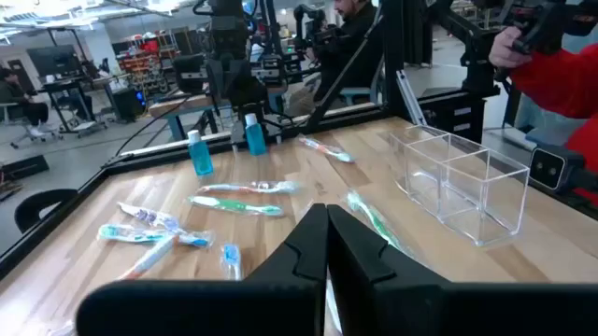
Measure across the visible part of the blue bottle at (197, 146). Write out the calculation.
Real size: about 9.2 cm
Edges: (193, 131), (205, 174)
Size in the image = sqrt((205 - 193)^2 + (174 - 131)^2) = 45 px
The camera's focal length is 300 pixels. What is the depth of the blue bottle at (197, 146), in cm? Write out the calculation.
Distance = focal length * real size / size in the image = 300 * 9.2 / 45 = 61.3 cm
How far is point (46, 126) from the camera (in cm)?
441.6
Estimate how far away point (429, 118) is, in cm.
79.7
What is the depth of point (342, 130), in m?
0.732
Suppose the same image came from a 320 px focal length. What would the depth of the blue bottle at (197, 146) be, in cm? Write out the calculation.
Distance = focal length * real size / size in the image = 320 * 9.2 / 45 = 65.4 cm
